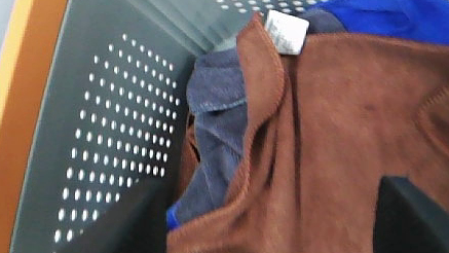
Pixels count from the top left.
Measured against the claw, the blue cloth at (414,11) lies right.
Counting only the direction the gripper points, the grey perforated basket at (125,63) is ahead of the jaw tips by 19 centimetres.
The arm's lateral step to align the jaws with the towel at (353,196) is 5 centimetres to the right.
